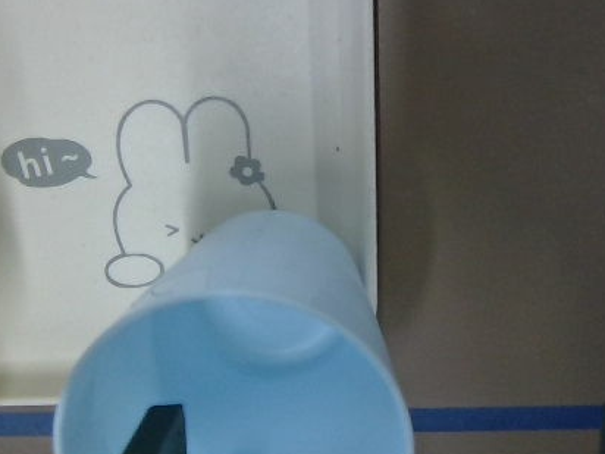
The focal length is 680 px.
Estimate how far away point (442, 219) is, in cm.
21.6
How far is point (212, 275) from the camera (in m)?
0.16
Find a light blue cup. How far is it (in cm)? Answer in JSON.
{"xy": [257, 332], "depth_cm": 21.8}
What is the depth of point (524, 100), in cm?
20.3
